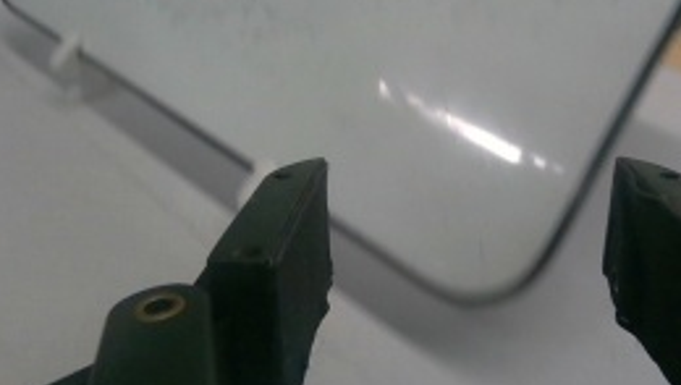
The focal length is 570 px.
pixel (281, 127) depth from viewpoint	0.25 meters
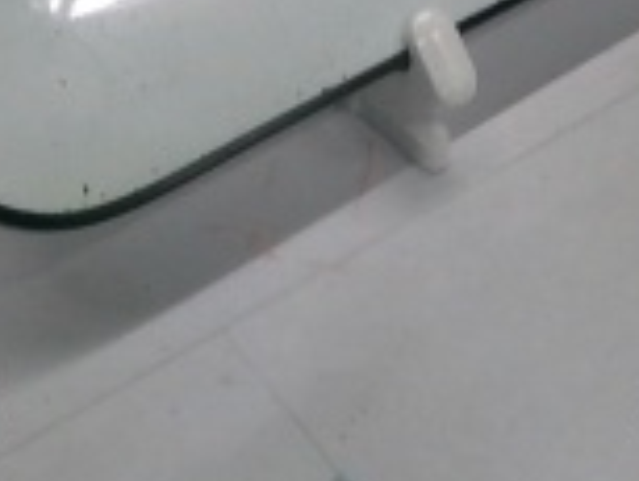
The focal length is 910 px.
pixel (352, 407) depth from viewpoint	0.19 meters
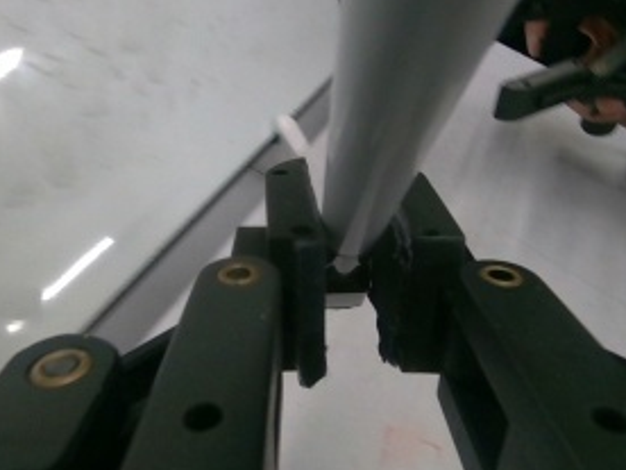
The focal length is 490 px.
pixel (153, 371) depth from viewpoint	0.07 meters
